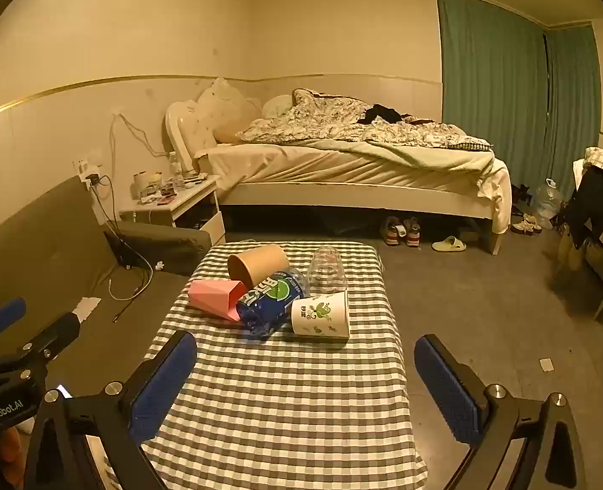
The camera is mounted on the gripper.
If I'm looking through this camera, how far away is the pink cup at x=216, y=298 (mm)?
394 millimetres
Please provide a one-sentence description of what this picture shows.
Several cups and a blue package rest on a cloth-covered table between gripper jaws, with a bed, a bedside table and green curtains in the background.
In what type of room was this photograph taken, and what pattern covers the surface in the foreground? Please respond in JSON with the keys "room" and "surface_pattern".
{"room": "bedroom", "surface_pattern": "black and white checkered cloth"}
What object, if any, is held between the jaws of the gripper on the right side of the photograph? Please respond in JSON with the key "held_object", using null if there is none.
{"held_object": null}
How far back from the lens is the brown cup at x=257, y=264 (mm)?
431 millimetres
